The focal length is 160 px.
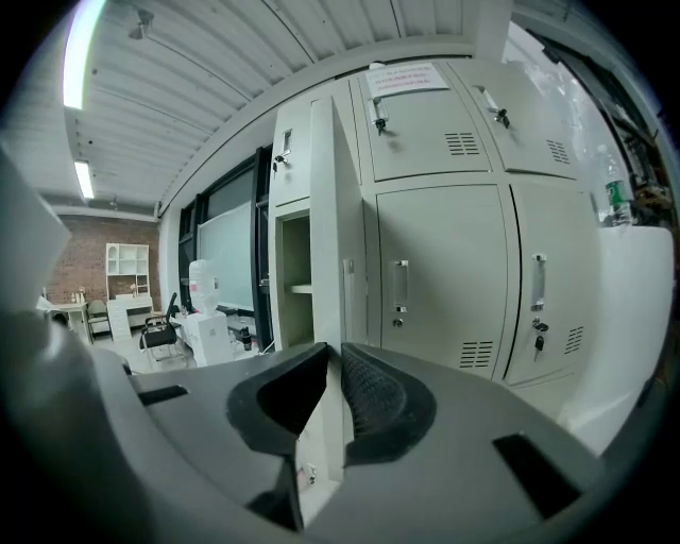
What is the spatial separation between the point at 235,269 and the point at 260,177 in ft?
3.653

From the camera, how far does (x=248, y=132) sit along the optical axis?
50.02 inches

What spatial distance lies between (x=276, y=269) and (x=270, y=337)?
140.5 cm

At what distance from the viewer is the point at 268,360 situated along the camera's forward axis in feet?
0.262

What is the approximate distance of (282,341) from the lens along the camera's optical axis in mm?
447

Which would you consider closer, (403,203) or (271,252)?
(403,203)

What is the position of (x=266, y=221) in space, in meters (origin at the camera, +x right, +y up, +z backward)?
(-0.716, 0.442, -1.518)

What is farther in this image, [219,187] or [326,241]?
[219,187]

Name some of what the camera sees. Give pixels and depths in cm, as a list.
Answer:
- shelf (292,287): 48.9 cm

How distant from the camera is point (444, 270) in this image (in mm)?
277

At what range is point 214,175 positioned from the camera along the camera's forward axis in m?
1.851

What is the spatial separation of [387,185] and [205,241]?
9.483 feet

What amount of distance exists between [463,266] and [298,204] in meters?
0.415

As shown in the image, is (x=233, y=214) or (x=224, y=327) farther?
(x=233, y=214)

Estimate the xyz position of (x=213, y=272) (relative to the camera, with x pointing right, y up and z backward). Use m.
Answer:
(-1.108, -0.066, -1.227)

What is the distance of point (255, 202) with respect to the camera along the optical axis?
4.740ft

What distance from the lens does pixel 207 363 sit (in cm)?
100.8

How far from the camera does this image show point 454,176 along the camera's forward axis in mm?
260
